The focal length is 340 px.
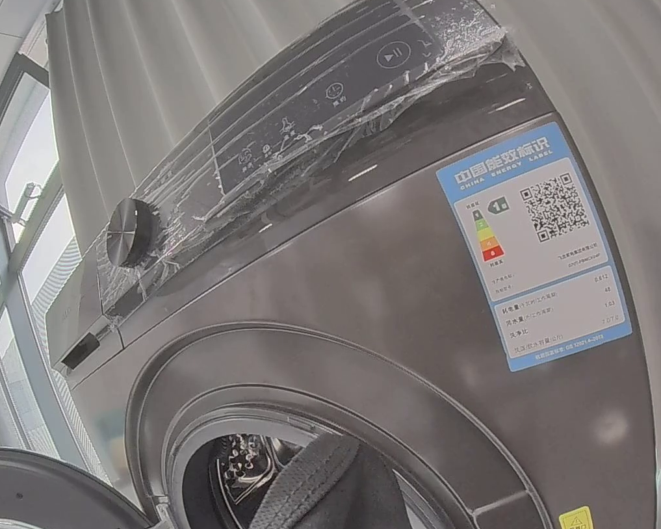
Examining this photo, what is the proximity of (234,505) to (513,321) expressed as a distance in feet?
1.394

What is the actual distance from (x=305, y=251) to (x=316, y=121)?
7.3cm

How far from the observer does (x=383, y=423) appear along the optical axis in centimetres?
18.9

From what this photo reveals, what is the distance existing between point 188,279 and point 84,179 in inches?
49.23

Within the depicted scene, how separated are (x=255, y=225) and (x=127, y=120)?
1.114 meters

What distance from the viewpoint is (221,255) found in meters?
0.229

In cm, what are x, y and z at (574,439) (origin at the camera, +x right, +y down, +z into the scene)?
(12.9, 8.2, 13.7)

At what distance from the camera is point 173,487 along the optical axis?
28.9 centimetres

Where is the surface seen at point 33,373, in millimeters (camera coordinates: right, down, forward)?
(-2344, 713, 1989)

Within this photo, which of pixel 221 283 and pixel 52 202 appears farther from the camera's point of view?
pixel 52 202

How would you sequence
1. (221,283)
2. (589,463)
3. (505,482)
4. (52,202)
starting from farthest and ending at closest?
1. (52,202)
2. (221,283)
3. (505,482)
4. (589,463)

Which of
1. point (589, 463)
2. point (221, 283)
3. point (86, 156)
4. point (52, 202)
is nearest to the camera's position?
point (589, 463)

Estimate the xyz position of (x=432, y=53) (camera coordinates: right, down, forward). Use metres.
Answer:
(0.050, -0.106, 0.158)

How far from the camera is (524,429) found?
0.149 meters

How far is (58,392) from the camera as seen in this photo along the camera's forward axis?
198.1cm

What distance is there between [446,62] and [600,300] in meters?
0.132

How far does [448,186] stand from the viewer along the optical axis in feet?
0.548

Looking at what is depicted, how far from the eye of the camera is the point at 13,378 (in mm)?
2235

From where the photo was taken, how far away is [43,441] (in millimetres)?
2000

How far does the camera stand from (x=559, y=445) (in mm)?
140

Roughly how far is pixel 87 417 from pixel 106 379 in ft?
0.352

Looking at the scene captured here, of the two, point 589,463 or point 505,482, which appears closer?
point 589,463

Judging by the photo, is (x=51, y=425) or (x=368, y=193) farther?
(x=51, y=425)
